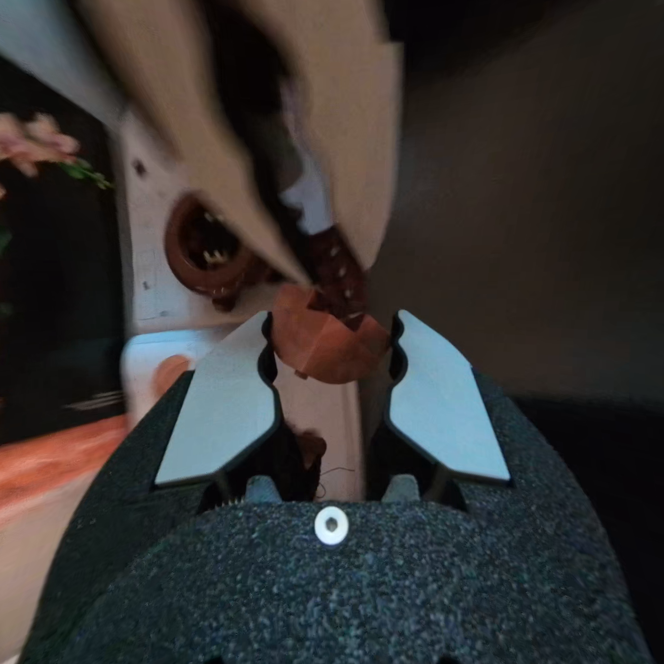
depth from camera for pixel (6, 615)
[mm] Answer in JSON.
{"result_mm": 241}
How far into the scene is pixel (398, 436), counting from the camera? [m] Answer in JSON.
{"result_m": 0.069}
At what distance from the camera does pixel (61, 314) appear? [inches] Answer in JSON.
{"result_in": 7.3}
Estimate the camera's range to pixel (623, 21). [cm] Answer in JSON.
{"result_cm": 15.0}
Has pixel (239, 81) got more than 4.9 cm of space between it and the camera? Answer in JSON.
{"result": true}
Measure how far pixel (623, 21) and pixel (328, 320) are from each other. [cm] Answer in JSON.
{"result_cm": 23.4}
